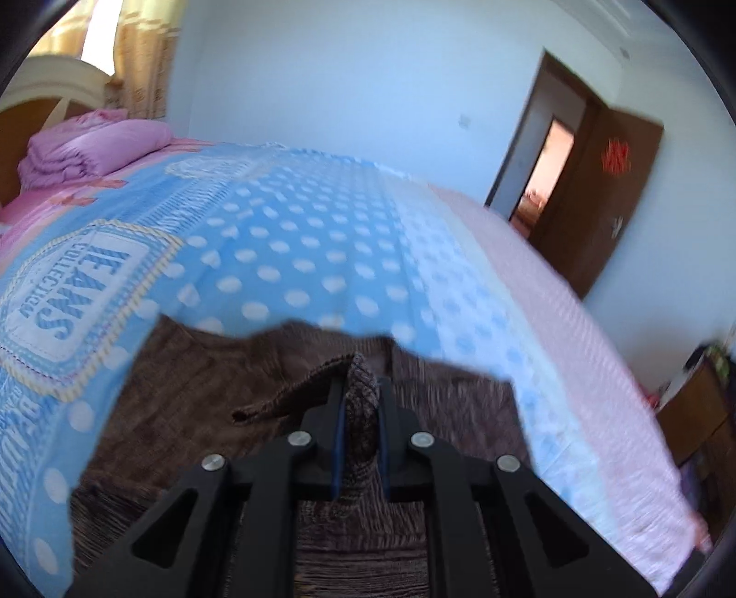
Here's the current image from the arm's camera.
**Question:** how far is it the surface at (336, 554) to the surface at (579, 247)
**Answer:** Around 2630 millimeters.

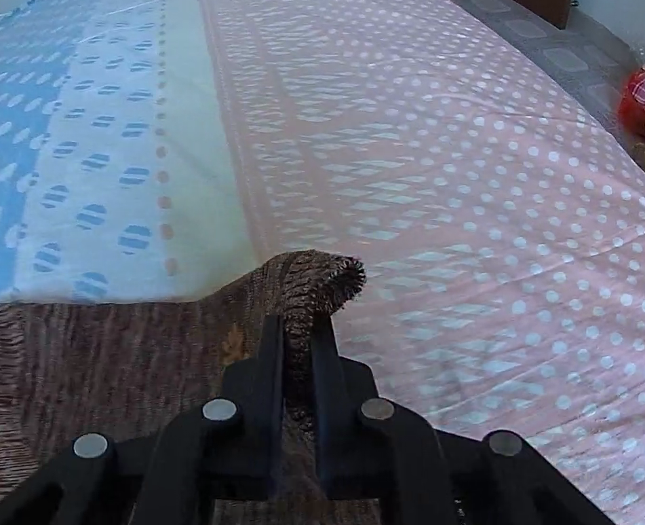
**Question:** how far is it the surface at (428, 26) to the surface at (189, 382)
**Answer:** Around 501 millimeters.

